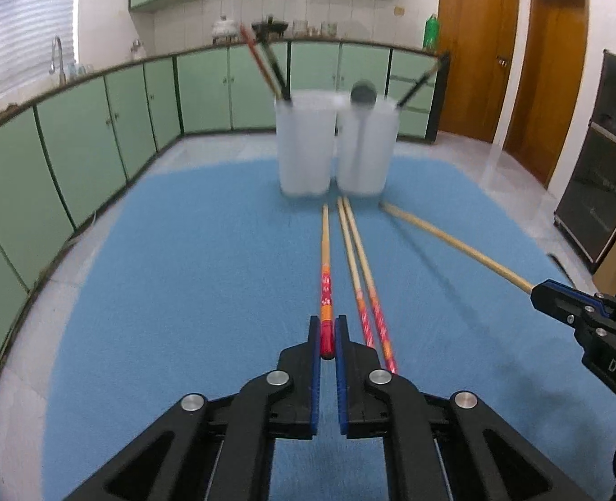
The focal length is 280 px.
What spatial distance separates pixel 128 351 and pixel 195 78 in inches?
87.90

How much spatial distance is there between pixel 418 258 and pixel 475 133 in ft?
9.390

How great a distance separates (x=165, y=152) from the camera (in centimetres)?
183.8

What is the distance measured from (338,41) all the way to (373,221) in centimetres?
187.2

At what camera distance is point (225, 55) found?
5.310 ft

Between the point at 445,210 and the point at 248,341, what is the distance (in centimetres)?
29.9

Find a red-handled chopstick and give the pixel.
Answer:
[325, 279]

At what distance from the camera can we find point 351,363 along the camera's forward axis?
0.086 metres

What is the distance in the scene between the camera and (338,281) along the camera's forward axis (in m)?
0.247

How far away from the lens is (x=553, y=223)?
1.244m

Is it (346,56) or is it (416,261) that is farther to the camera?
(346,56)

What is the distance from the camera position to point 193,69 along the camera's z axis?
5.509 feet

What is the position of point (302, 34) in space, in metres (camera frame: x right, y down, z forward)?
(-0.069, -1.577, 1.573)

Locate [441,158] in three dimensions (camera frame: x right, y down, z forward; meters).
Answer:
(0.975, -0.688, 1.789)

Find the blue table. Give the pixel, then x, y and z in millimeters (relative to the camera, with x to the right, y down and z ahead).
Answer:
(169, 283), at (-133, 31, 240)

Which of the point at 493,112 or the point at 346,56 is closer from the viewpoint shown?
the point at 346,56

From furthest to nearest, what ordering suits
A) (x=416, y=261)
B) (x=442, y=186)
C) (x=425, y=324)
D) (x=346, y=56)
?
1. (x=346, y=56)
2. (x=442, y=186)
3. (x=416, y=261)
4. (x=425, y=324)

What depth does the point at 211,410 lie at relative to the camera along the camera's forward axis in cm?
6.7

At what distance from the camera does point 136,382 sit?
0.164 m

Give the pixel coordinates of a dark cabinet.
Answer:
(615, 157)
